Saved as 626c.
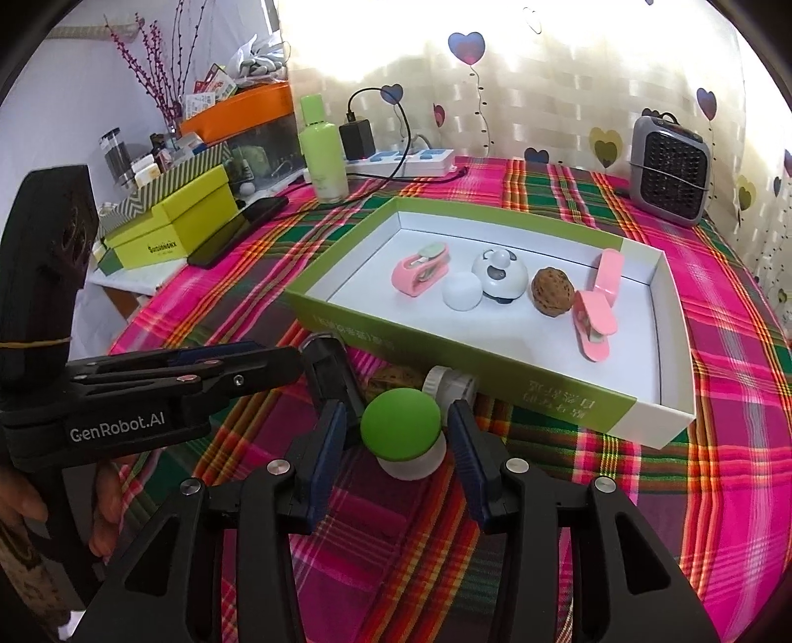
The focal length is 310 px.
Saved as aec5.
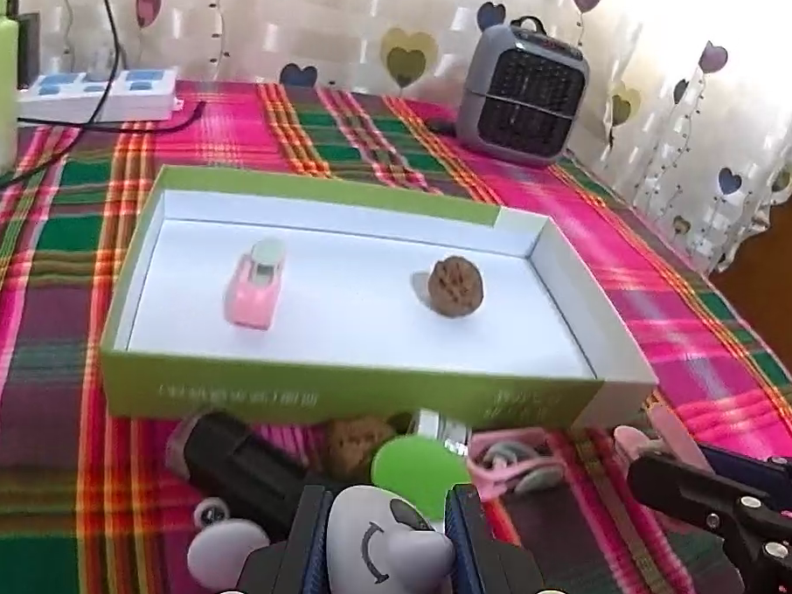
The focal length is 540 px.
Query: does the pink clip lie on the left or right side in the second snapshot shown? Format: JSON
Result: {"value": "left"}
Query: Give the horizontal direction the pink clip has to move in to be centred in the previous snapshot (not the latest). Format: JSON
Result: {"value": "left"}
